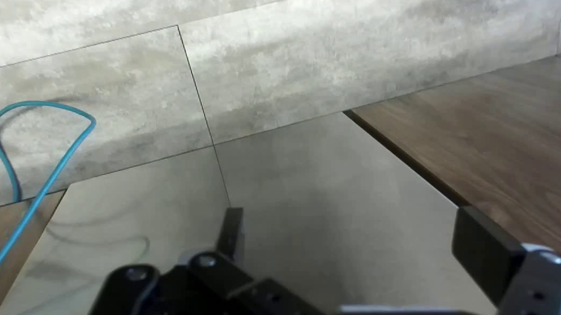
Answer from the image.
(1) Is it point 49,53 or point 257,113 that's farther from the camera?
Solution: point 257,113
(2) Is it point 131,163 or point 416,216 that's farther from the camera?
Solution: point 131,163
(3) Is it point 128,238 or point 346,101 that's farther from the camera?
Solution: point 346,101
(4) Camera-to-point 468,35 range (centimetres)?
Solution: 96.8 cm
